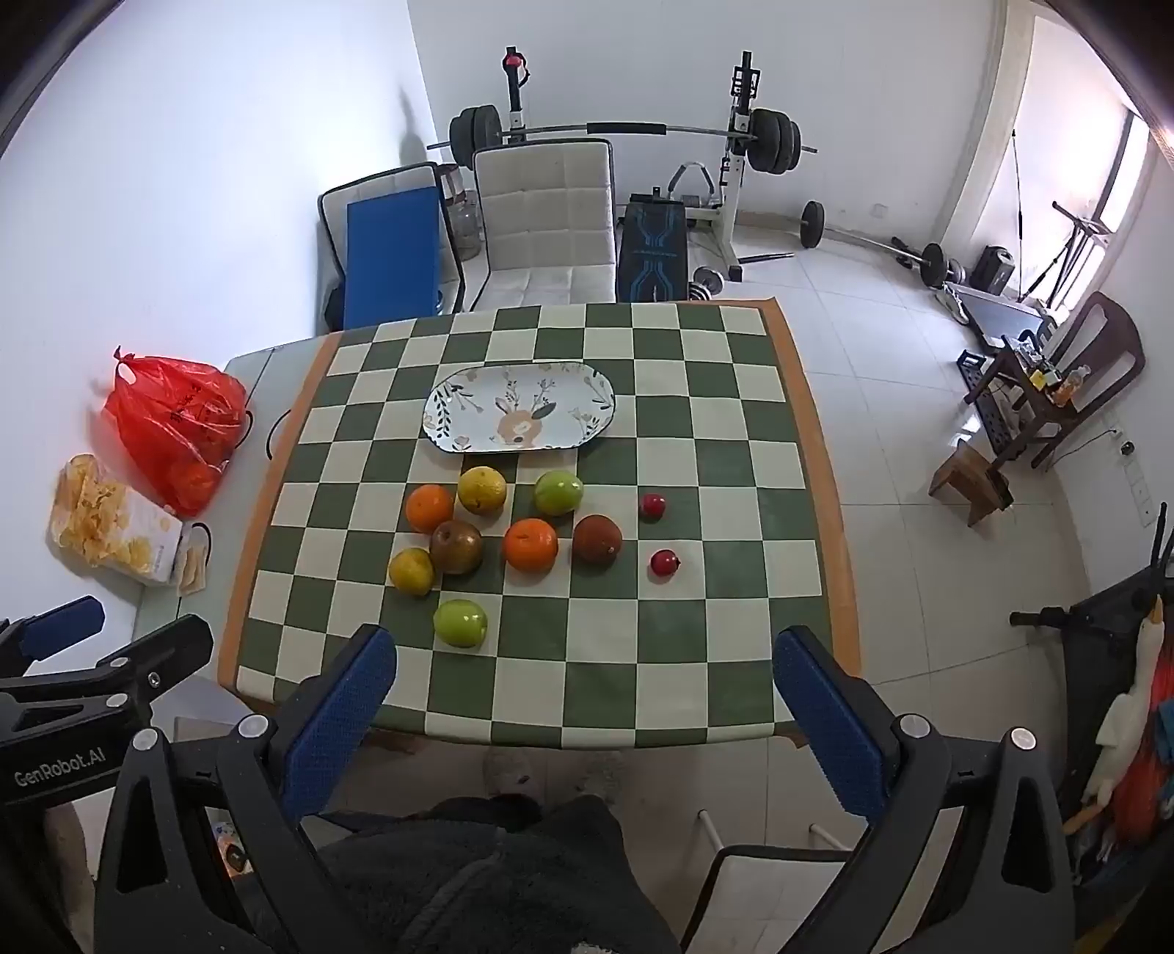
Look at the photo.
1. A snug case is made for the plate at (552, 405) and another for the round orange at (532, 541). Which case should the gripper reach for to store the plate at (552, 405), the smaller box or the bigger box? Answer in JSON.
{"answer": "the bigger box"}
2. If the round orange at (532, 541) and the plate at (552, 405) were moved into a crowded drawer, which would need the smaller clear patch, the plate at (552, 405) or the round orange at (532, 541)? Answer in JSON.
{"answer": "the round orange"}
